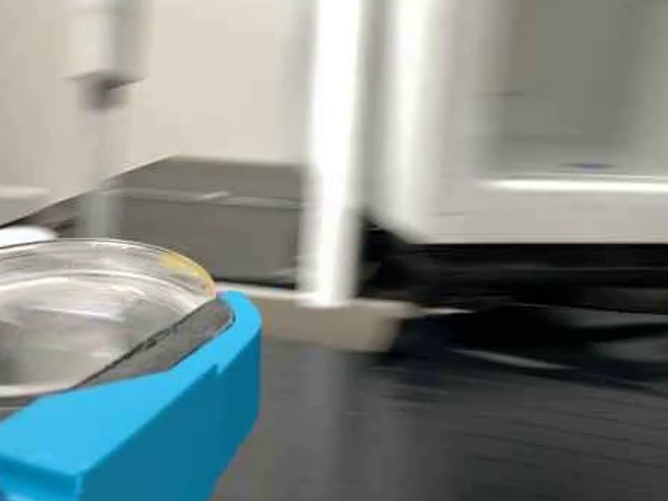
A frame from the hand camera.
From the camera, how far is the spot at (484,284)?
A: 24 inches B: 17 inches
B
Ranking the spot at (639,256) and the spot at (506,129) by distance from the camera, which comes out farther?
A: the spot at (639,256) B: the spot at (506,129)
B
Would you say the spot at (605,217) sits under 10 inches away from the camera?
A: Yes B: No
B
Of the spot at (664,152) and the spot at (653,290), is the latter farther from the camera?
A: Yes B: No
B
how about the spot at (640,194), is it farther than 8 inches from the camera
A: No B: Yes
B
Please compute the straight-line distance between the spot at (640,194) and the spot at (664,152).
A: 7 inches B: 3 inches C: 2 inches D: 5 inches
A
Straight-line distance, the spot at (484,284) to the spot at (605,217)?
3 inches
